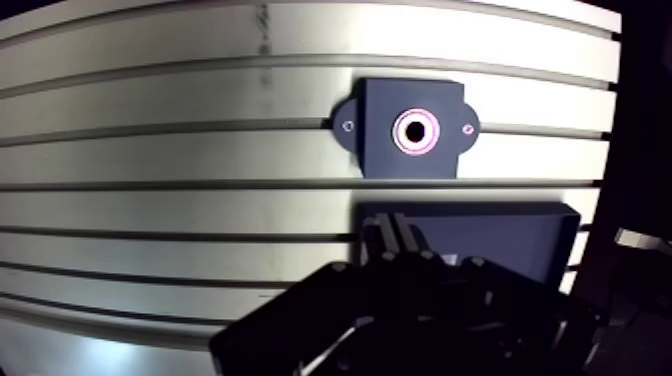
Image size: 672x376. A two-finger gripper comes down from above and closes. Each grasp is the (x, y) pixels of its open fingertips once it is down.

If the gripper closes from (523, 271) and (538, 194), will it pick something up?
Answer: Yes

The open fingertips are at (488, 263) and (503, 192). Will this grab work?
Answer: Yes

